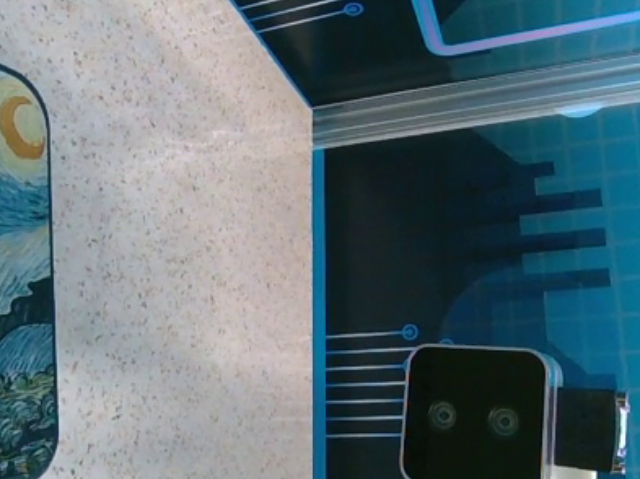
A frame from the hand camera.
Is the point at (386, 347) more than 1 m from where the picture was taken?
A) No
B) Yes
A)
Is the point at (593, 430) more than 0.4 m from where the picture was taken?
A) Yes
B) No
B)
Is the point at (600, 157) more than 0.3 m from where the picture was taken?
A) Yes
B) No
A)
Is the point at (264, 445) more than 0.2 m from where the picture was taken?
A) No
B) Yes
B)
Is the point at (381, 233) more than 0.9 m from where the picture was taken?
A) No
B) Yes
A)
Is the point at (365, 88) more than 0.33 m from where the picture was taken?
A) No
B) Yes
B)
